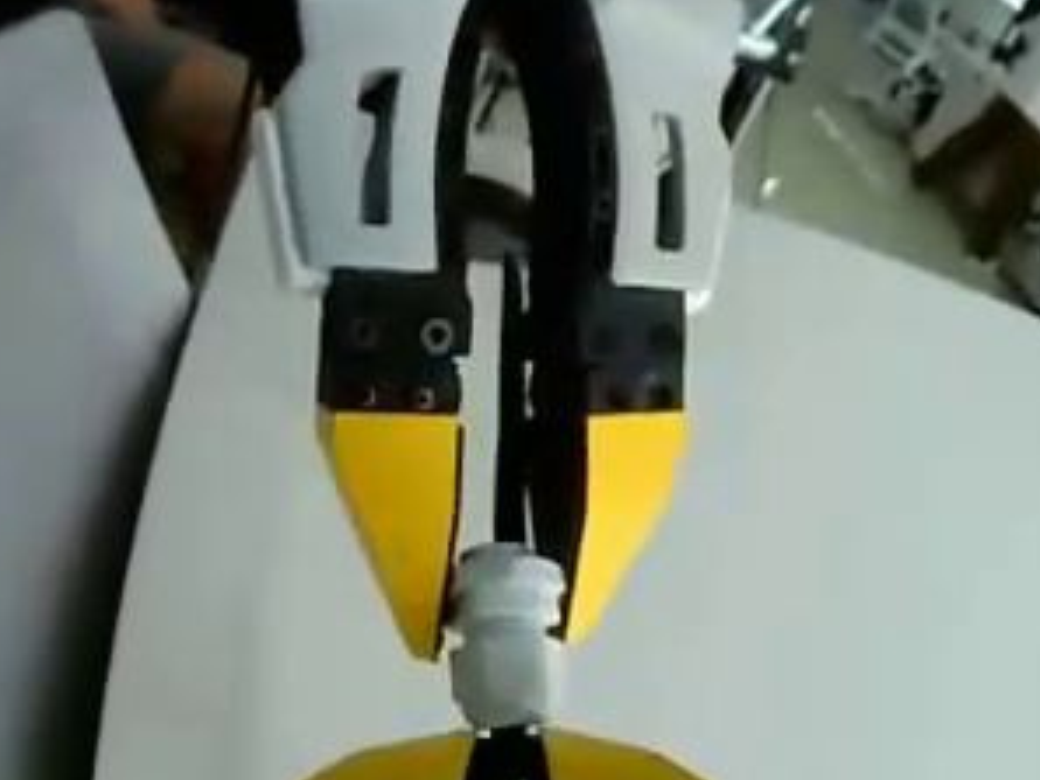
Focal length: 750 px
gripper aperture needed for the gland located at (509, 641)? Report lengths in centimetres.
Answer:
1.9 centimetres
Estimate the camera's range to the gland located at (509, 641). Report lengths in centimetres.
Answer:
11.8 centimetres
